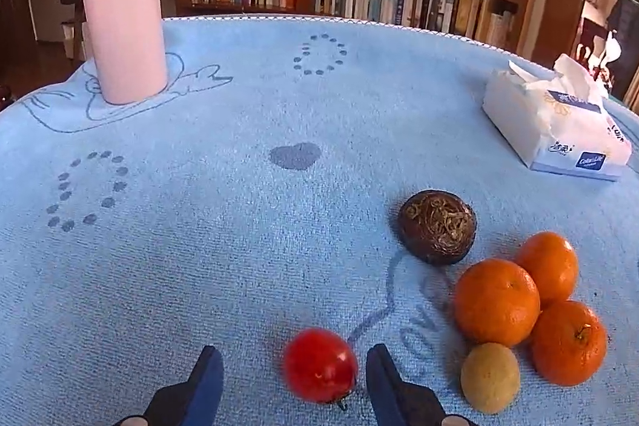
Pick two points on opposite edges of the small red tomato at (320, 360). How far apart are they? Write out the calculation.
Physical span ≈ 2.6 cm
Edges: (311, 401), (327, 330)
Apparent span = √((327 − 311)² + (401 − 330)²) = 73 px
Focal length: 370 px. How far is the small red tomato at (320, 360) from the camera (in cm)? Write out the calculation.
Depth = focal length × physical span ÷ apparent span = 370 × 2.6 ÷ 73 = 13.2 cm
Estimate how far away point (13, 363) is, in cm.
12.2
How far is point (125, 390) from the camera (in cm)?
12.7
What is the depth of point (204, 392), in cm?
9.4
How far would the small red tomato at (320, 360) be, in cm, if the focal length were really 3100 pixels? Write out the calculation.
Depth = focal length × physical span ÷ apparent span = 3100 × 2.6 ÷ 73 = 110.4 cm
